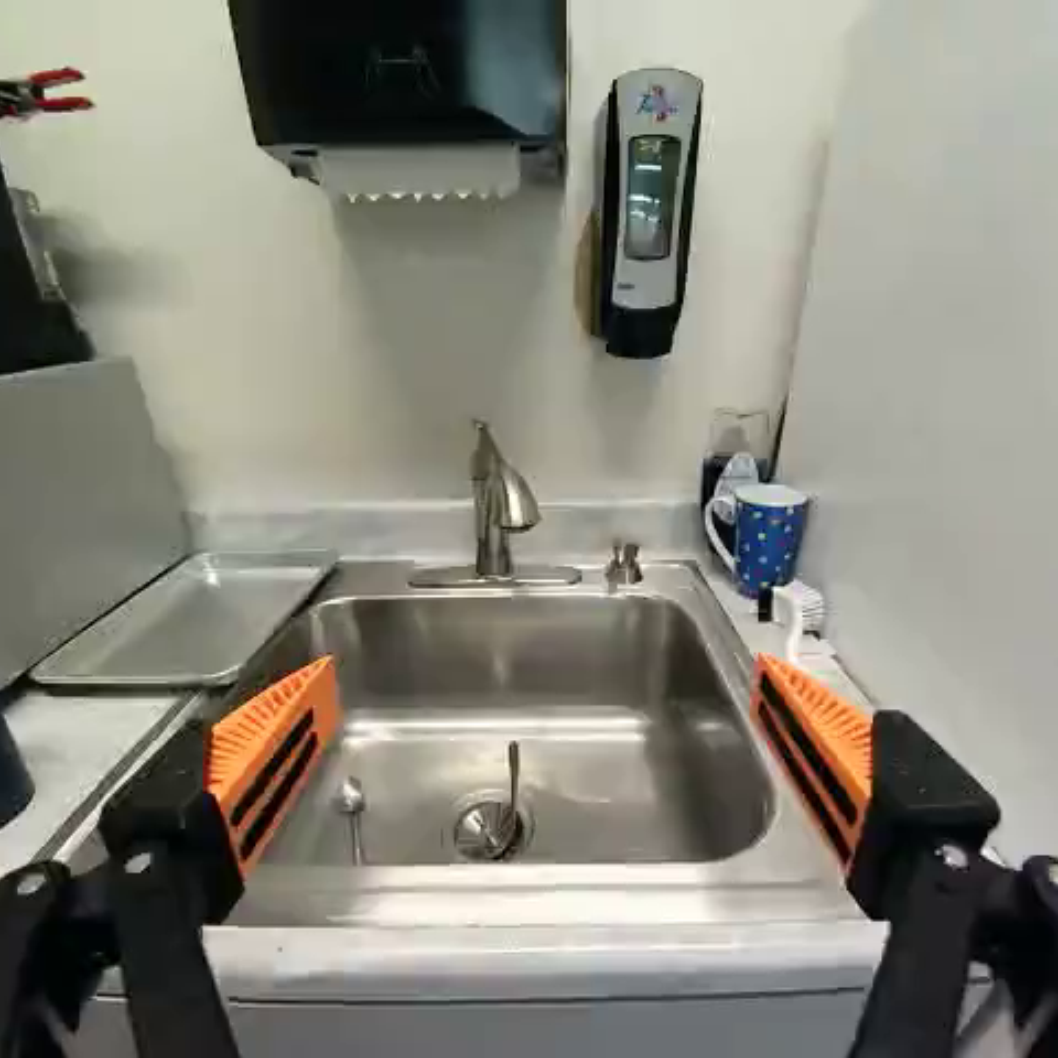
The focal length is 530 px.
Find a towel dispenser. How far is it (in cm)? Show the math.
Pixel: (404, 76)
Edge pixels: (245, 100), (563, 100)
Size in pixels = 563 - 245 = 318 px
Real size ≈ 28.9 cm
Distance from the camera = focal length × real size / size in pixels = 530 × 28.9 / 318 = 48.2 cm
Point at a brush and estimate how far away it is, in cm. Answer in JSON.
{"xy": [805, 616], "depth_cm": 62.4}
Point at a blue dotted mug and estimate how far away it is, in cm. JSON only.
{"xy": [763, 541], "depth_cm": 68.2}
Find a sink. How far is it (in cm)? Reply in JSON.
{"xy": [521, 904], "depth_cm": 36.4}
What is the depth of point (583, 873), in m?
0.385
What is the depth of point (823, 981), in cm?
33.8
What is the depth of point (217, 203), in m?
0.687
